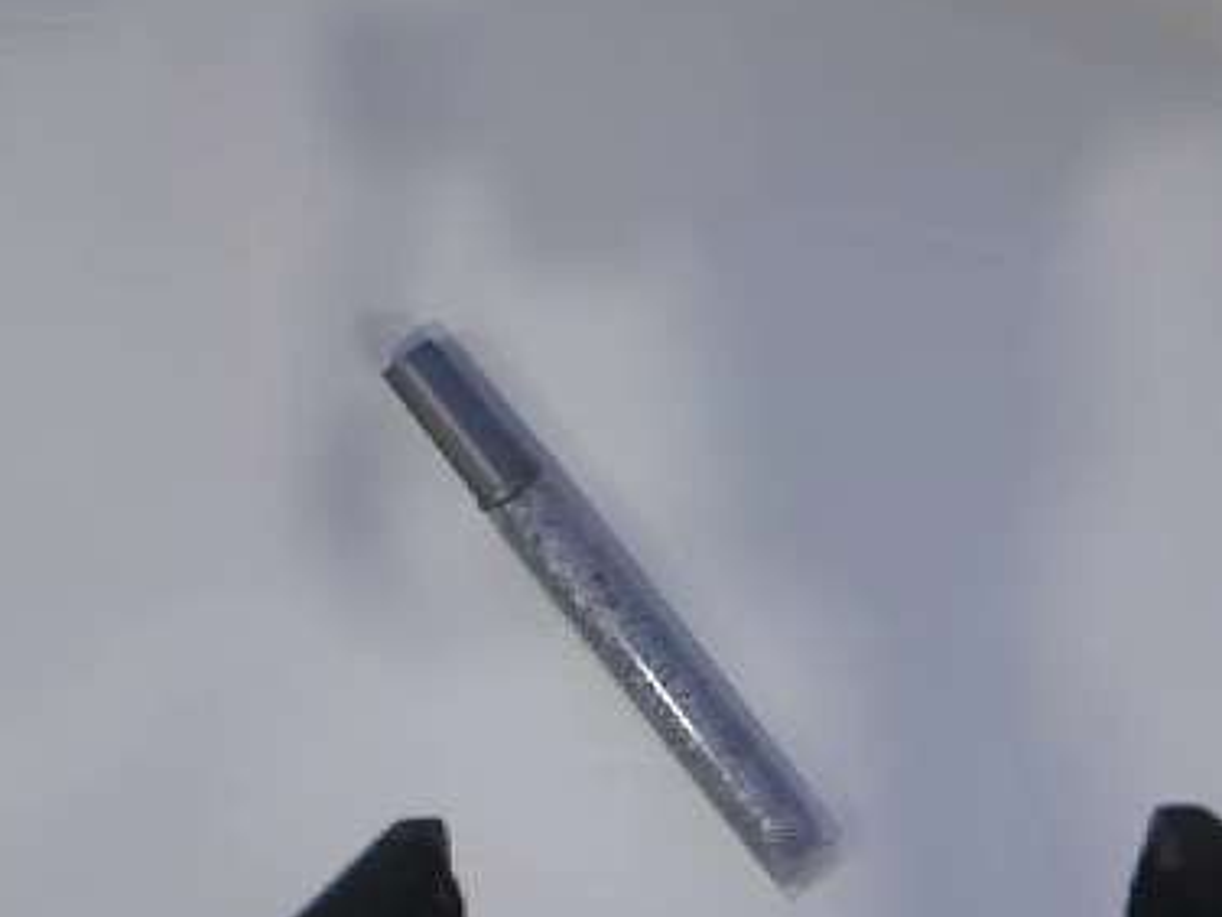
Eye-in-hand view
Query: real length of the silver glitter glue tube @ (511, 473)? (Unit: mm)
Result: About 132 mm, I think.
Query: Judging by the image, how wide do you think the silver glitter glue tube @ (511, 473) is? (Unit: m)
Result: Looks like 0.017 m.
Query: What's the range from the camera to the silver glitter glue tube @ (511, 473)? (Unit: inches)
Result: 11.7 in, roughly.
